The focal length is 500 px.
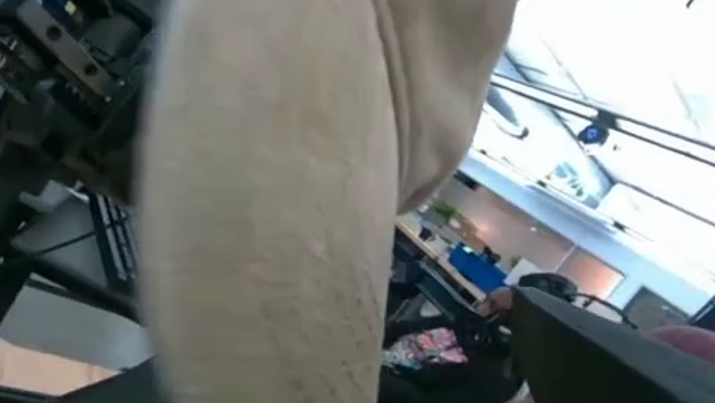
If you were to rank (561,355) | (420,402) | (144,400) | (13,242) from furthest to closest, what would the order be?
(420,402) > (13,242) > (561,355) > (144,400)

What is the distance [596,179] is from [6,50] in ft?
17.971

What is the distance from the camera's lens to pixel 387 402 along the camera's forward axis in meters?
1.642

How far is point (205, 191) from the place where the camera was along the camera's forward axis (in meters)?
0.068

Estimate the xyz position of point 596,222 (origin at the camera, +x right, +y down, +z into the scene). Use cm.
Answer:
(229.3, 20.2, 487.2)

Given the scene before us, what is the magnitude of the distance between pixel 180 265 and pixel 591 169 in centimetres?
557.8

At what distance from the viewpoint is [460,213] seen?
531.6cm

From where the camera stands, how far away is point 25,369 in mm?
707

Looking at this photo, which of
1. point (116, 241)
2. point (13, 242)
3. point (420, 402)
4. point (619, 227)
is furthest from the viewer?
point (619, 227)

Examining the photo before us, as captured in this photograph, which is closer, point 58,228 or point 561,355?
point 561,355

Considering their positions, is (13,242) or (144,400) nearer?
(144,400)

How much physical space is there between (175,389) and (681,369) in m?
0.067

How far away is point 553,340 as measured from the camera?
0.088 m

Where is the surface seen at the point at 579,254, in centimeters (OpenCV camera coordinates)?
(212.0, 51.2, 483.8)

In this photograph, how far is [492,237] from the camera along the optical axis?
5.150m

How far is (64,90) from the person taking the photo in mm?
232

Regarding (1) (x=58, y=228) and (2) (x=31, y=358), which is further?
(1) (x=58, y=228)

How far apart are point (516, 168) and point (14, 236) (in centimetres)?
494.2

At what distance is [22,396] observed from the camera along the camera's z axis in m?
0.651

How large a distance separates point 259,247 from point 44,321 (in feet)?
8.353

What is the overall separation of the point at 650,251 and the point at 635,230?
0.777 ft

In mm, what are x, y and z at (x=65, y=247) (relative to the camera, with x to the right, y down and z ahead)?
(-565, 88, 945)

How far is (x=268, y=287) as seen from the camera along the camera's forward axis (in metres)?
0.073
